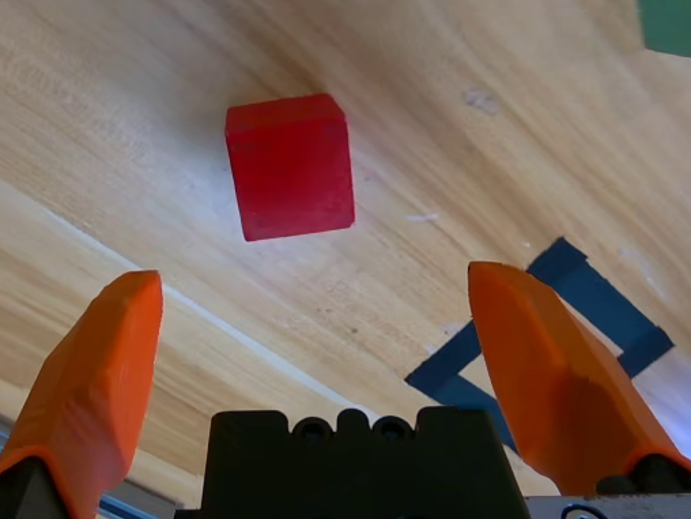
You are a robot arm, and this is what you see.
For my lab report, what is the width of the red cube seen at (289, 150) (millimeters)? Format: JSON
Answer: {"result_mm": 38}
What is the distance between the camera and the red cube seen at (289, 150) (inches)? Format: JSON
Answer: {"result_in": 6.9}
